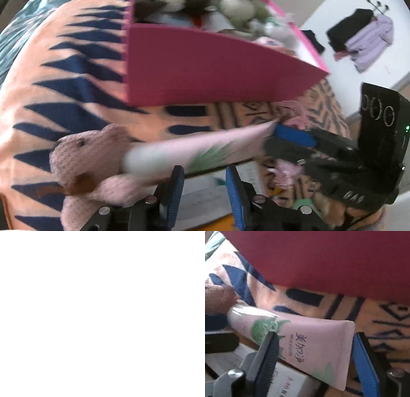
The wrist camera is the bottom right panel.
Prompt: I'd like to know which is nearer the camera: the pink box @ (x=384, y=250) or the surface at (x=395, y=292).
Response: pink box @ (x=384, y=250)

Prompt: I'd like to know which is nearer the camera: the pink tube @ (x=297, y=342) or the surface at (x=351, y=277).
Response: pink tube @ (x=297, y=342)

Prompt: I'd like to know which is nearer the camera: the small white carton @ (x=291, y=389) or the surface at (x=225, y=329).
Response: small white carton @ (x=291, y=389)

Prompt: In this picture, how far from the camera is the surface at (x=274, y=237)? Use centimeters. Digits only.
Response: 14.8

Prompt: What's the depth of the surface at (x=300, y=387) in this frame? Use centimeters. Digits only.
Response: 14.1

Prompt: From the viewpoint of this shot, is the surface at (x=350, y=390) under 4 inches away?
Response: no

